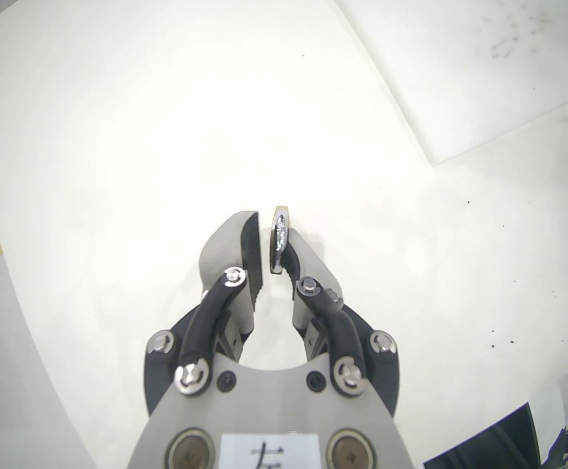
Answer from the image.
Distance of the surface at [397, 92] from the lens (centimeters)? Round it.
17 centimeters
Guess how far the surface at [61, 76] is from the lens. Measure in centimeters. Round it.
17 centimeters
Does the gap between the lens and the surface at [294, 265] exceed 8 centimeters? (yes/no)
Yes
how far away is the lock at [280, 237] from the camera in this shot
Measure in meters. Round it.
0.11 meters
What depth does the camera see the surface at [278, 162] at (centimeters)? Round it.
17 centimeters
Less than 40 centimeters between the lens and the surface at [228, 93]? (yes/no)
Yes
